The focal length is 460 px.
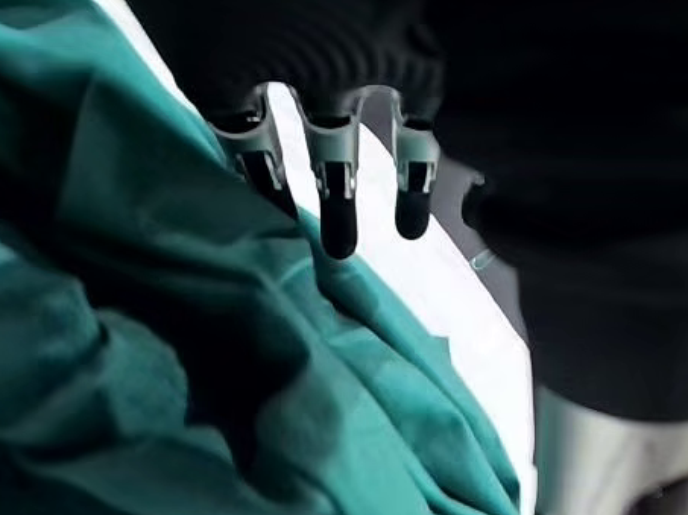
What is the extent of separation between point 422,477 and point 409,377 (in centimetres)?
3.4

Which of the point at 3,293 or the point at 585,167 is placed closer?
the point at 585,167

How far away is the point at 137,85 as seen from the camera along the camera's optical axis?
135mm

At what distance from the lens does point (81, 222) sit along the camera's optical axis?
119mm

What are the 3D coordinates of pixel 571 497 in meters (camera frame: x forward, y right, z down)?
(0.092, 0.050, 0.053)

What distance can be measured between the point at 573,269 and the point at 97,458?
0.088m

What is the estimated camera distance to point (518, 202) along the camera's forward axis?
2.49 inches

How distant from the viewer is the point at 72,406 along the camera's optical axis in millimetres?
88

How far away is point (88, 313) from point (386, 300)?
92 mm

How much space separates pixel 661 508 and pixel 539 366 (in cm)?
4.2

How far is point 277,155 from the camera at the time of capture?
0.492 ft

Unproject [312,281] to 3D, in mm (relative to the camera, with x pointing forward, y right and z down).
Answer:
(138, -9, 7)

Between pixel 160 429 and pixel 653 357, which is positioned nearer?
pixel 653 357

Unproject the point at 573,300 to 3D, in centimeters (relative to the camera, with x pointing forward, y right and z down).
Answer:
(6.5, 3.4, 0.6)

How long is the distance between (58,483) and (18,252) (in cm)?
5.3

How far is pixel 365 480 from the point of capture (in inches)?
3.63

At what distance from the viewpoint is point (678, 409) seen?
0.068 m

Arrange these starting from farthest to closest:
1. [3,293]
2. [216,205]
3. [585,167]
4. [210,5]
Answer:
1. [216,205]
2. [3,293]
3. [210,5]
4. [585,167]

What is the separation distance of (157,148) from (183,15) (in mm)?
55

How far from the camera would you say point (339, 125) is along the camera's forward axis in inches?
5.62

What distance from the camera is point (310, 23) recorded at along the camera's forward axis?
7.1 cm

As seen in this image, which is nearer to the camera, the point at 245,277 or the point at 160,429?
the point at 160,429

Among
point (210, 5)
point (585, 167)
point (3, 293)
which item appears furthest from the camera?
point (3, 293)
